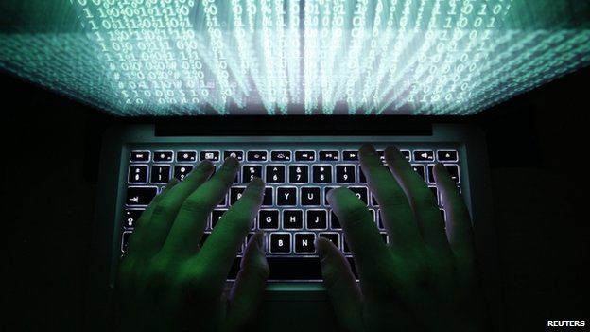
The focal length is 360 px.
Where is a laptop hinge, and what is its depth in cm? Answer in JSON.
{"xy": [295, 125], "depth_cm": 30.8}
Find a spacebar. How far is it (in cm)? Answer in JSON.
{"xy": [291, 269], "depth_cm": 27.8}
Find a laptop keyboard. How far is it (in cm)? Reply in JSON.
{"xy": [282, 195], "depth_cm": 29.1}
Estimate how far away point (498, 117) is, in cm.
31.0
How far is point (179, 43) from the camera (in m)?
0.237
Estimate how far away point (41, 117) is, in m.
0.336
